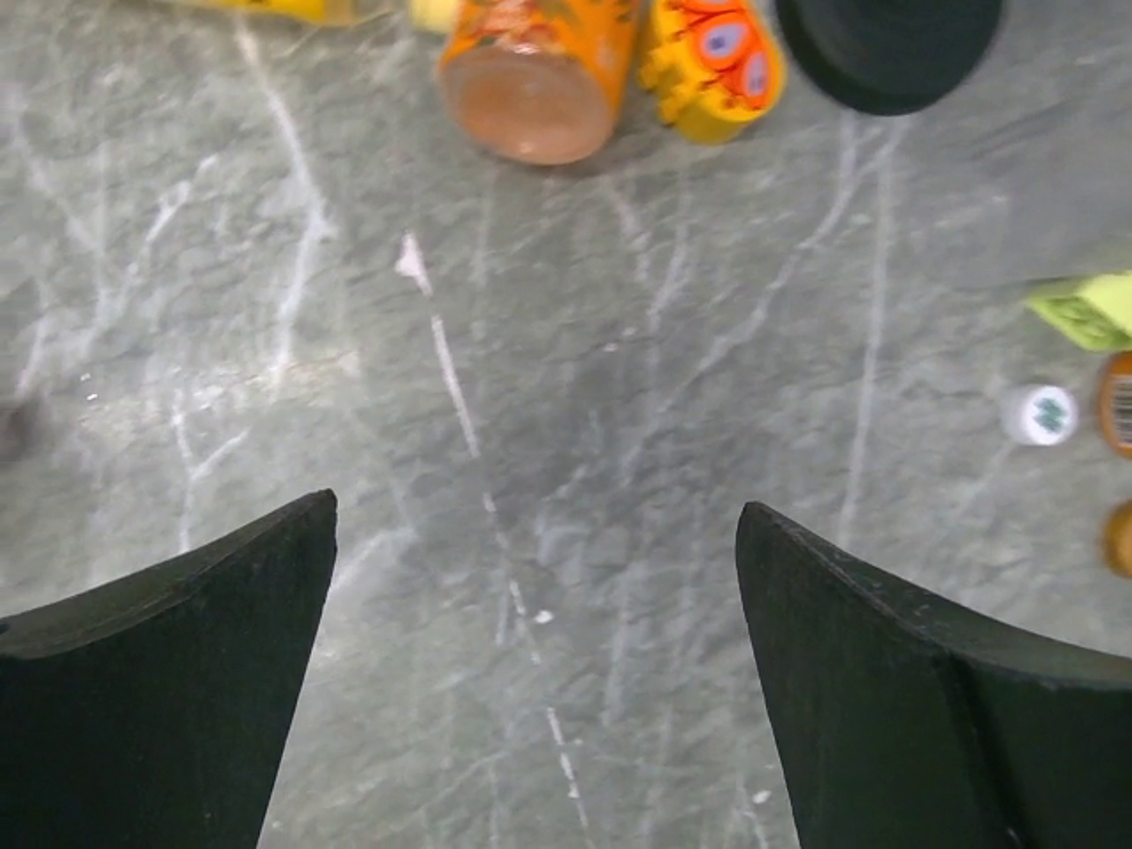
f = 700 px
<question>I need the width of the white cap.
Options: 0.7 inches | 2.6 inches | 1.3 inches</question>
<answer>1.3 inches</answer>
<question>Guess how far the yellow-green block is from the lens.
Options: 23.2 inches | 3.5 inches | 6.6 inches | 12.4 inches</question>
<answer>12.4 inches</answer>
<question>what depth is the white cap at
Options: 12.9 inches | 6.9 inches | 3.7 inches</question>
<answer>12.9 inches</answer>
